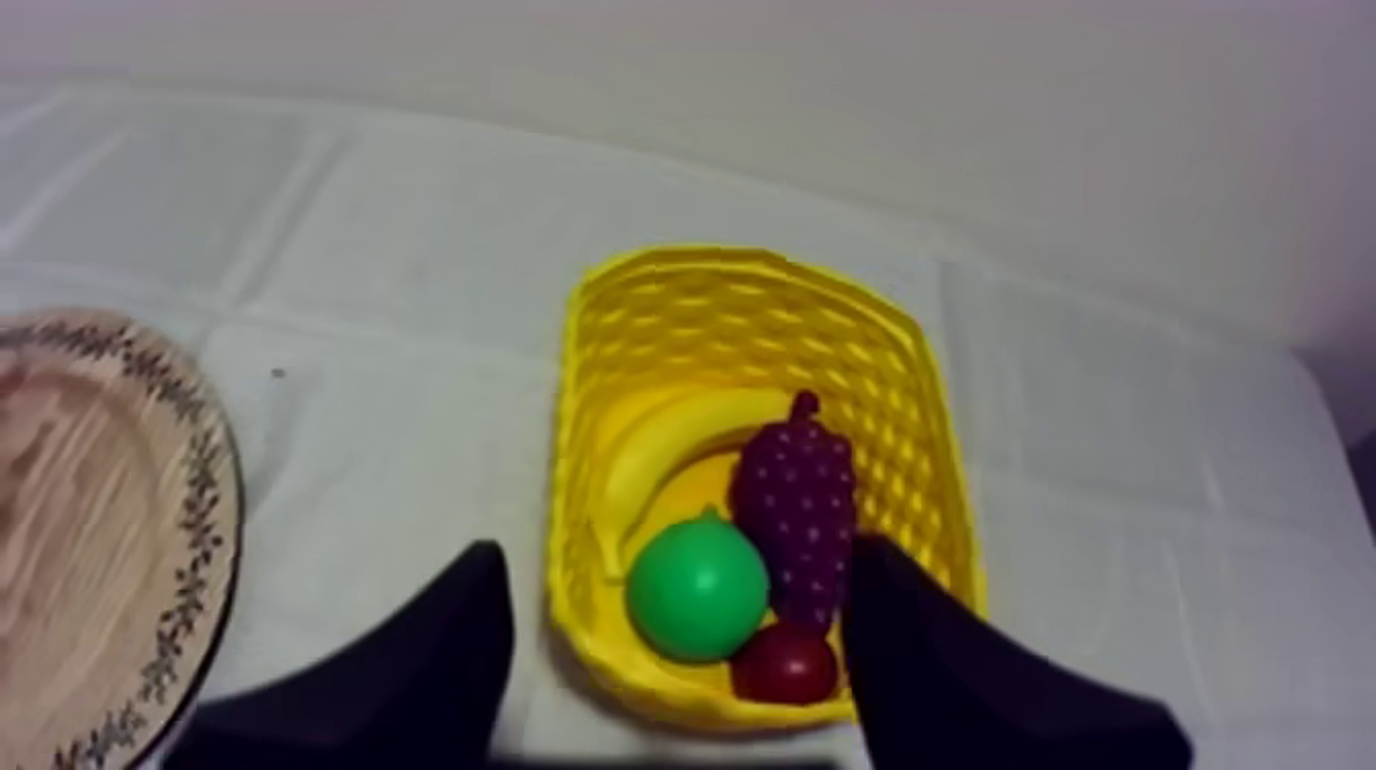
[request] How wide does the green pear at (697, 586) measure?
a) 10.8cm
b) 6.2cm
[reply] b) 6.2cm
[request] Which is closer: the banana at (656, 451), the small red fruit at (783, 662)?
a) the small red fruit
b) the banana
[reply] a) the small red fruit
[request] Could you work out the distance between the grapes at (795, 502) and the green pear at (697, 586)?
a) 10.5cm
b) 7.0cm
[reply] b) 7.0cm
[request] Which one is more in the foreground, the green pear at (697, 586) or the yellow basket at (707, 277)?
a) the green pear
b) the yellow basket
[reply] a) the green pear
[request] Depth reading at the grapes at (795, 502)?
a) 13.3cm
b) 36.9cm
c) 22.2cm
[reply] b) 36.9cm
